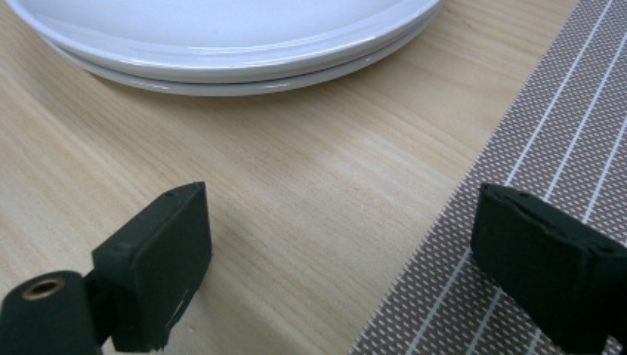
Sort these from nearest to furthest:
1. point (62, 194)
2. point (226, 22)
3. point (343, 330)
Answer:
point (343, 330)
point (62, 194)
point (226, 22)

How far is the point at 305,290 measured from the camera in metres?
0.095

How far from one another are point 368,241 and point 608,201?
0.084 metres

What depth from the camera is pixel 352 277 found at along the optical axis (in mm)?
97

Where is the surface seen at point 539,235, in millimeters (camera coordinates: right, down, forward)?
(46, 12, 65)

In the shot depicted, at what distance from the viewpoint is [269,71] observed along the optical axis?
4.17 inches

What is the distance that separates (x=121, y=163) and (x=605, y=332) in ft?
0.460

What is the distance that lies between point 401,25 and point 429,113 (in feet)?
0.113

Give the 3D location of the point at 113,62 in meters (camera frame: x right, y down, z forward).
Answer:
(-0.066, -0.038, 0.105)

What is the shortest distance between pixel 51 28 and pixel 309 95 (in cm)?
9.5

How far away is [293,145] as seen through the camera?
120mm

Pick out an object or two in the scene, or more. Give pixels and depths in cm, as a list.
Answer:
- striped placemat (546, 139): 12.1 cm

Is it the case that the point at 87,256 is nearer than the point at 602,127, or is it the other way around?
the point at 87,256

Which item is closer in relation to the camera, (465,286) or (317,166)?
(465,286)

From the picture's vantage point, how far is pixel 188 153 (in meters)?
0.119

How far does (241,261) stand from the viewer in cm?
9.9

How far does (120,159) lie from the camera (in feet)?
0.385

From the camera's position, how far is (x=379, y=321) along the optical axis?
0.091 meters
